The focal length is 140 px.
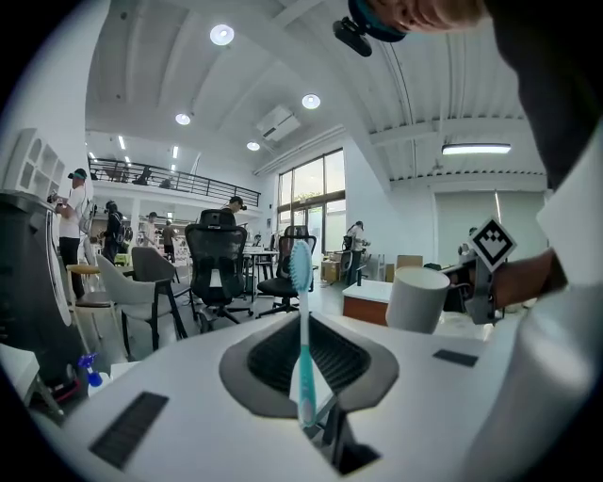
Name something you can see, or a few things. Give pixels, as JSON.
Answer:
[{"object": "teal toothbrush", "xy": [301, 329]}]

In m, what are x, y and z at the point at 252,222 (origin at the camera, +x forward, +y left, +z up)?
(6.640, 2.426, 0.913)

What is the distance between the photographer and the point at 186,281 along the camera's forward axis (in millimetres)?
2656

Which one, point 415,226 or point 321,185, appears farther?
point 321,185

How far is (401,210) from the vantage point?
10.120 feet

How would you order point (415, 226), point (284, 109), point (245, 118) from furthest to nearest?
1. point (245, 118)
2. point (284, 109)
3. point (415, 226)

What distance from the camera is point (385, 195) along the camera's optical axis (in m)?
3.33

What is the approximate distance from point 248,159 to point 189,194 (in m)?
3.23

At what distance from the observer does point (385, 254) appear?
128.93 inches

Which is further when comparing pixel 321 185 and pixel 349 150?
pixel 321 185

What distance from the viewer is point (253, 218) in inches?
261.85

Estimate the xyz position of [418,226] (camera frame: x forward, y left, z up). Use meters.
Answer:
(2.824, -2.778, 0.359)

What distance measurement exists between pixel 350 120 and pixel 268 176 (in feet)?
19.54

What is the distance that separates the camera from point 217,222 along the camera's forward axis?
1.03 meters

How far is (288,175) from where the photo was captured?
612.6 centimetres

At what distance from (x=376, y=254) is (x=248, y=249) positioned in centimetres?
285.4

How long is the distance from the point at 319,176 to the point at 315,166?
23.00 inches

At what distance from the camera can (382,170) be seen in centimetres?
240.9
